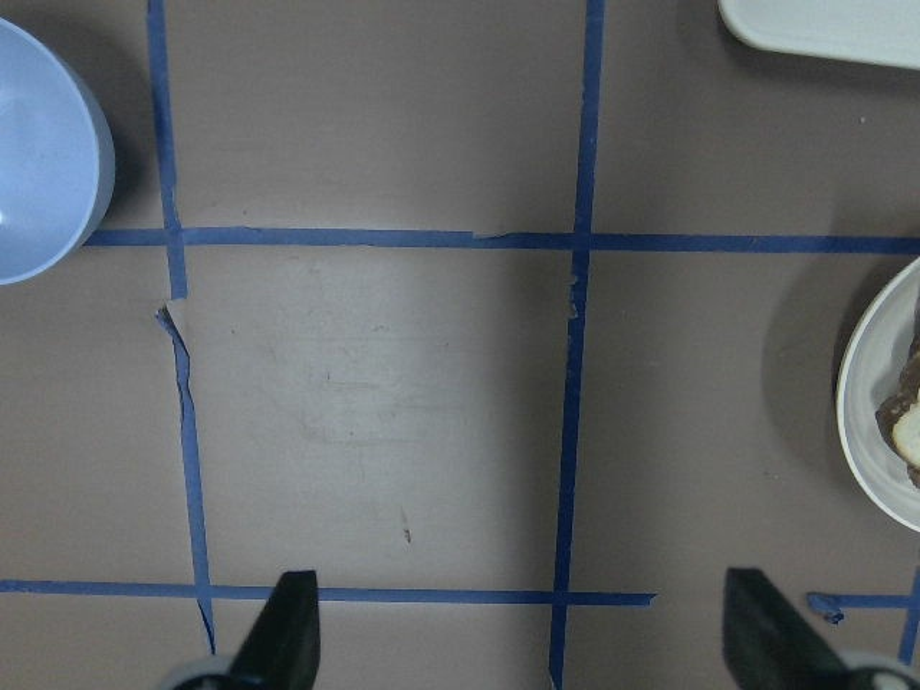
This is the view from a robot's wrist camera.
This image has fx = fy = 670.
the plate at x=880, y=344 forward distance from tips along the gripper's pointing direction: 9.9 inches.
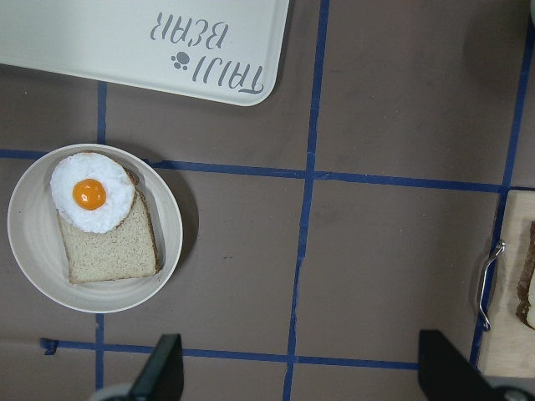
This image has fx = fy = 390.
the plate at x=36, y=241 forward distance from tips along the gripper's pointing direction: 11.8 inches.
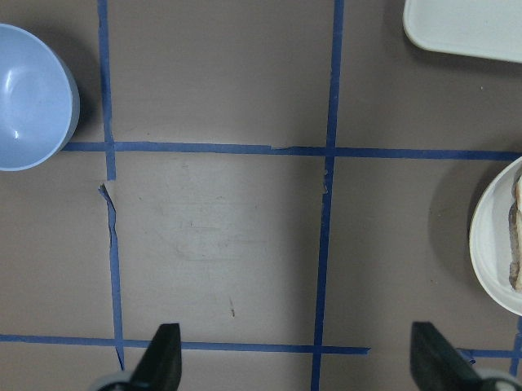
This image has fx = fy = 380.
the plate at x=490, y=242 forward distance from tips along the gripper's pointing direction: 10.5 inches.
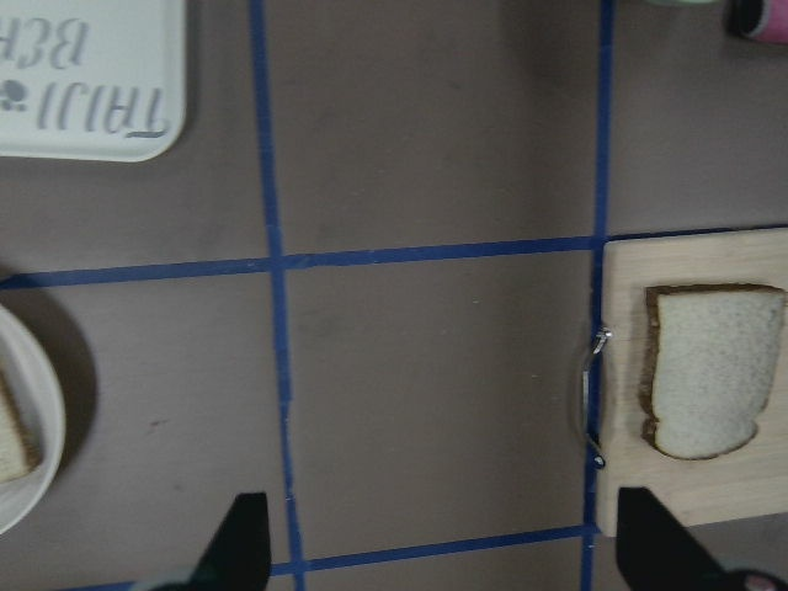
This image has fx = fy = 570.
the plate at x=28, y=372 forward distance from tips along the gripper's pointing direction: 9.1 inches.
